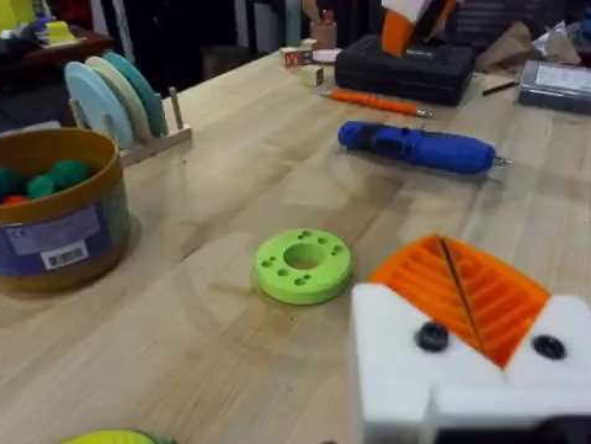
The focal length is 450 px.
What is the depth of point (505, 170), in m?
0.595
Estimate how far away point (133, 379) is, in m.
0.328
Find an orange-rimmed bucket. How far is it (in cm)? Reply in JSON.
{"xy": [37, 210], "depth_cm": 33.9}
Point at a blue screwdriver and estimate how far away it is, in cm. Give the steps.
Location: (418, 146)
Endpoints: (338, 137), (495, 159)
Size in the image = √((495 − 338)² + (159 − 137)²) = 159 px
Physical size ≈ 20.9 cm
Depth = focal length × physical size / size in the image = 450 × 20.9 / 159 = 59.2 cm
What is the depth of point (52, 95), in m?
2.735
